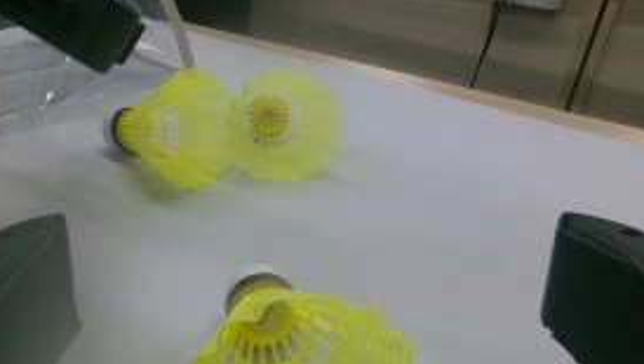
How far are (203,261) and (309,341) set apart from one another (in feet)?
0.233

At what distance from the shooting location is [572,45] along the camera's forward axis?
4.394 ft

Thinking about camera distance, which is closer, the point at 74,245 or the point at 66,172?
the point at 74,245

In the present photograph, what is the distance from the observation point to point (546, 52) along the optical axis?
137.6 centimetres

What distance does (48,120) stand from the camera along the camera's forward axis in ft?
1.106

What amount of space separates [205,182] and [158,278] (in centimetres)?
8.3

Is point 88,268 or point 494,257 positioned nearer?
point 88,268

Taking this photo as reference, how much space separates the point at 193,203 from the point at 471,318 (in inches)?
5.68

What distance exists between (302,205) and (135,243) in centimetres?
8.9

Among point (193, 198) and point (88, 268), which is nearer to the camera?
point (88, 268)

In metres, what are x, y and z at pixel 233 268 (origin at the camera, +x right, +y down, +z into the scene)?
(-0.039, 0.038, 0.220)

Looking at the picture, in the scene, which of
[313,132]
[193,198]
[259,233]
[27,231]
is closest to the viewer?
[27,231]

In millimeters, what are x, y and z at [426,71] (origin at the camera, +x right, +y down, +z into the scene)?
(300, -323, 1552)

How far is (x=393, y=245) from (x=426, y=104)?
0.667ft

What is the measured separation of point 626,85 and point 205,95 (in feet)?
4.306

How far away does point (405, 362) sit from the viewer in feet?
0.442

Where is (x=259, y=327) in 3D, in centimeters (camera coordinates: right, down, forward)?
(-2.2, 5.1, 17.7)

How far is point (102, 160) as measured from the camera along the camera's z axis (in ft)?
0.969

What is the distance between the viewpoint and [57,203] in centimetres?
25.1

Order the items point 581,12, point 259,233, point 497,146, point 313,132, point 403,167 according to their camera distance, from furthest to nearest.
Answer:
point 581,12 > point 497,146 > point 403,167 > point 313,132 > point 259,233

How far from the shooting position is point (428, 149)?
1.140 ft

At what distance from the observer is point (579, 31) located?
131.9 cm

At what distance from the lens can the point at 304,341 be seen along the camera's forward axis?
6.85 inches
